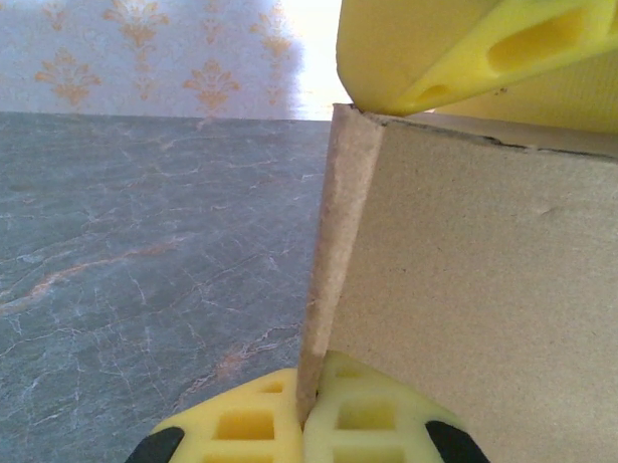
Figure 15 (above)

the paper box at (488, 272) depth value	3.3 inches.
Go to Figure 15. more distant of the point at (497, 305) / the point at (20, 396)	The point at (20, 396).
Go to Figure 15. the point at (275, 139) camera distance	16.7 inches.
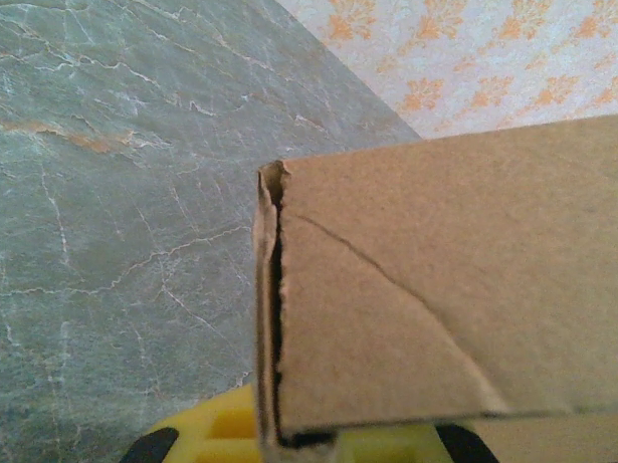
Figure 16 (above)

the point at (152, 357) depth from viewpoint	4.5 inches.
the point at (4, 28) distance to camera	5.1 inches.
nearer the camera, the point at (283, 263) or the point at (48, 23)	The point at (283, 263).
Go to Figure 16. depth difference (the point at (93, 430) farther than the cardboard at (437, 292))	1.4 inches.
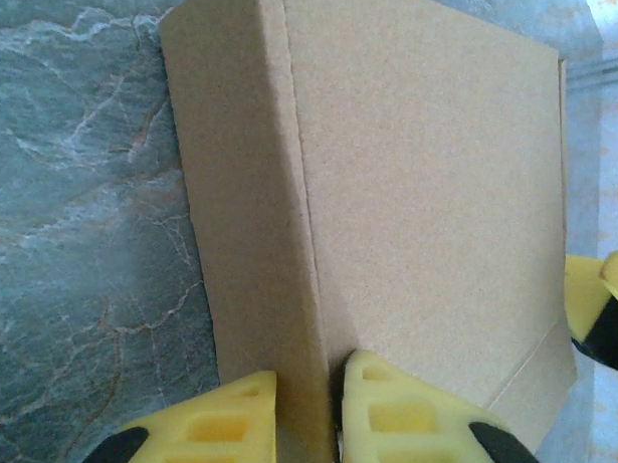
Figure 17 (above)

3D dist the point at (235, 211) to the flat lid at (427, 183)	2.2 inches.
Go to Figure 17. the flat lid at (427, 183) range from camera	4.4 inches.
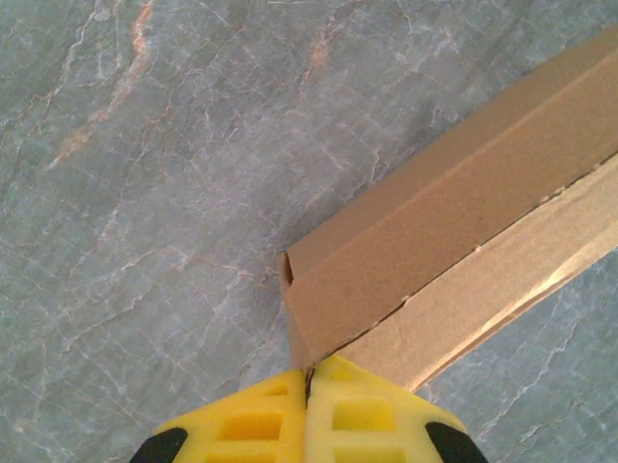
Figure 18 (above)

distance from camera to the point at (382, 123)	10.1 inches.
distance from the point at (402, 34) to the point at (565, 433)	11.4 inches.
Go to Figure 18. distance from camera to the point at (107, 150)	9.7 inches.
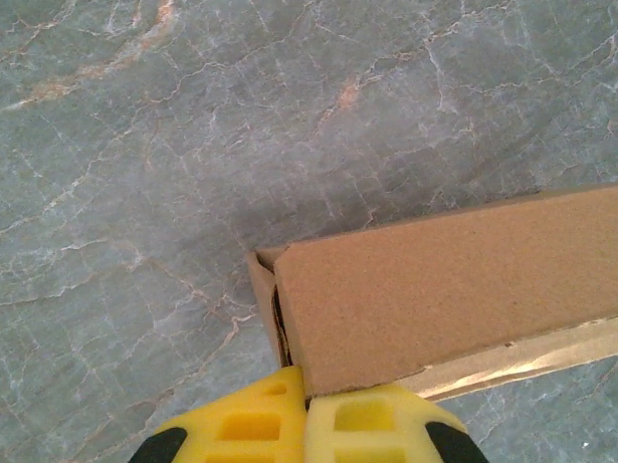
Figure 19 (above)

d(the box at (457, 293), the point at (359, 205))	6.3 inches.
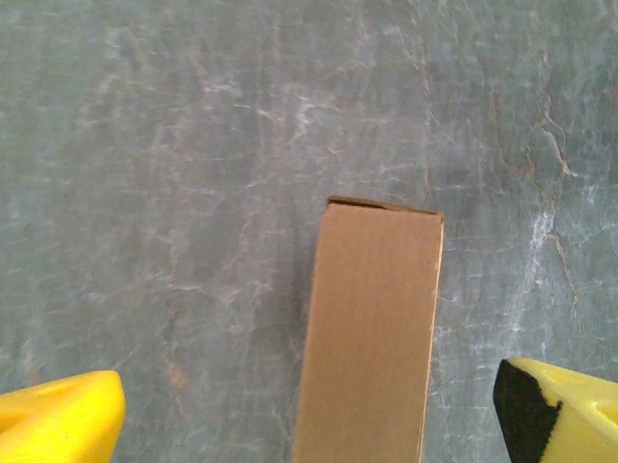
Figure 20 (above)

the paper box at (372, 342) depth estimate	5.3 inches.
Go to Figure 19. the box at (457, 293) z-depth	3.5 inches.
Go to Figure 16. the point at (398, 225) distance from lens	2.7 inches.
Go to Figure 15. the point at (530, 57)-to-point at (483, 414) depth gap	2.2 inches.
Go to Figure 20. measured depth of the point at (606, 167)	11.1 inches.
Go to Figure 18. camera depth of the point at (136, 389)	10.0 inches.
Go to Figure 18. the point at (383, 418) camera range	2.8 inches.
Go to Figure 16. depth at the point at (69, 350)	3.9 inches.
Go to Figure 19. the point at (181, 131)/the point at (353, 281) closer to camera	The point at (353, 281).
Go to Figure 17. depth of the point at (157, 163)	3.9 inches.
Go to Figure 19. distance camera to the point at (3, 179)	8.1 inches.
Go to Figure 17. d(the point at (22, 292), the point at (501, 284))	6.1 inches.
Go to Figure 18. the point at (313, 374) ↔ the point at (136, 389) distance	8.6 inches.
